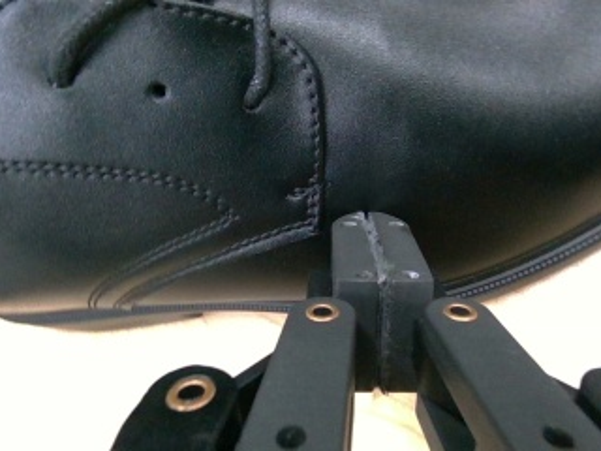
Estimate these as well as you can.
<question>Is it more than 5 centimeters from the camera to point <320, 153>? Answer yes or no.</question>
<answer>yes</answer>
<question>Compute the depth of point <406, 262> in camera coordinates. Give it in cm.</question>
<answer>approximately 8.3 centimeters</answer>
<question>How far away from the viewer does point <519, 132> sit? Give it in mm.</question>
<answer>approximately 96 millimeters</answer>
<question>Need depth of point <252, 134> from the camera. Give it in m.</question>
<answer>approximately 0.099 meters</answer>
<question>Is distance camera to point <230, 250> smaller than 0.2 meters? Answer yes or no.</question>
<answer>yes</answer>
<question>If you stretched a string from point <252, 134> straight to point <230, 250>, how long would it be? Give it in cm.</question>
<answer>approximately 3.5 centimeters</answer>
